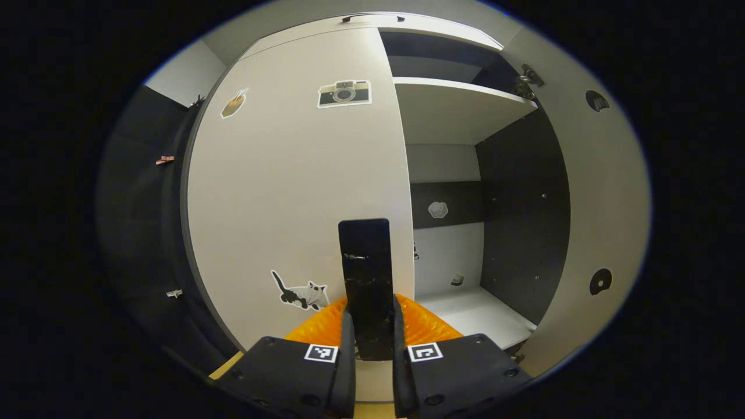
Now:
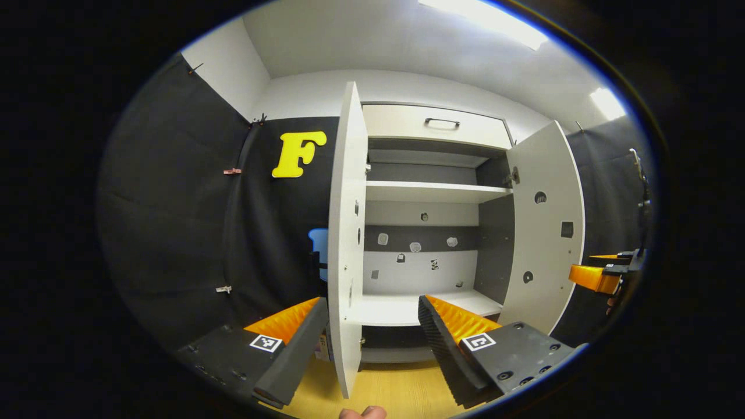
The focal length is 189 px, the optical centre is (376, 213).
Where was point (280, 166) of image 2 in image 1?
hidden
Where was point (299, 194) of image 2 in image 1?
hidden
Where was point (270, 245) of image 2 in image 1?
hidden
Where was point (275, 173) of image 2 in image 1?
hidden
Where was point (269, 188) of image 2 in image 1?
hidden
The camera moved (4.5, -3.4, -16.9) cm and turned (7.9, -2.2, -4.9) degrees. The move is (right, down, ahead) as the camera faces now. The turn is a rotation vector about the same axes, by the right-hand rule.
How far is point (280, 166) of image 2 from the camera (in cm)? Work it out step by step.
Match in image 1: hidden, so can't triangulate
Estimated depth ≈ 91.5 cm
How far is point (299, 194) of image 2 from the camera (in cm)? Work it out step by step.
Match in image 1: hidden, so can't triangulate
Estimated depth ≈ 90.1 cm
